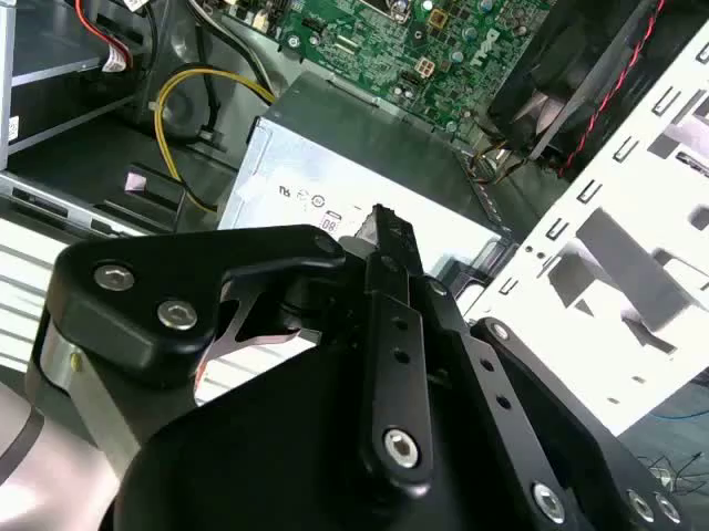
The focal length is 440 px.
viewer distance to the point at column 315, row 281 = 0.116 m
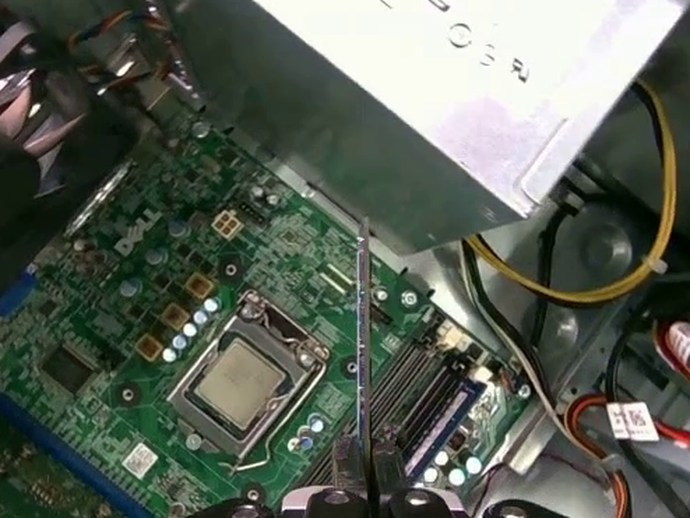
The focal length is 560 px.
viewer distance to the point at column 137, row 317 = 0.260 m
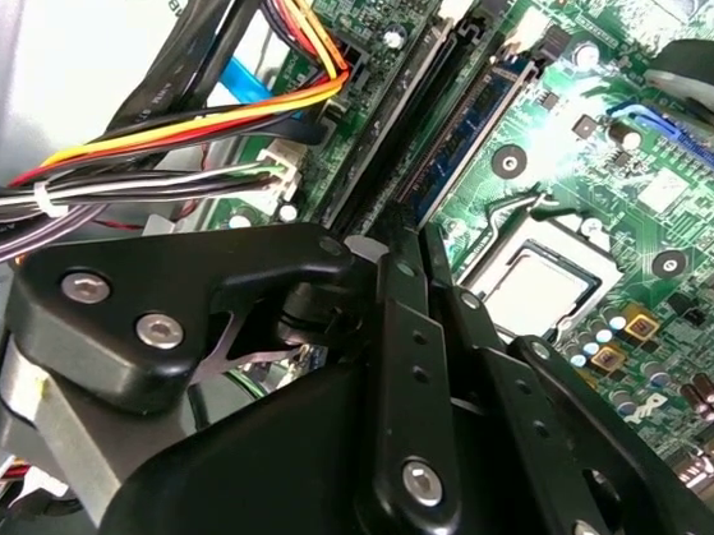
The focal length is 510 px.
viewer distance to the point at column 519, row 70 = 0.141 m
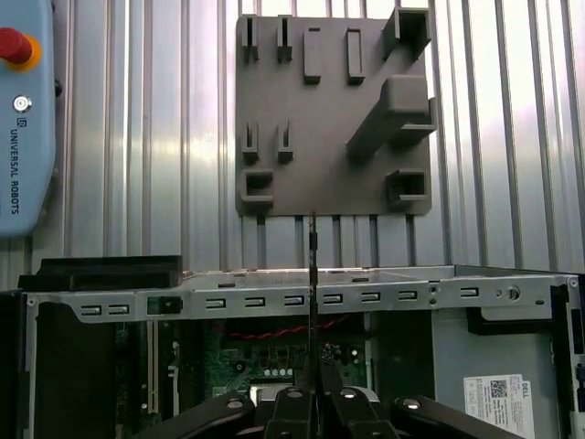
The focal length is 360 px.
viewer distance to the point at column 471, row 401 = 0.220 m
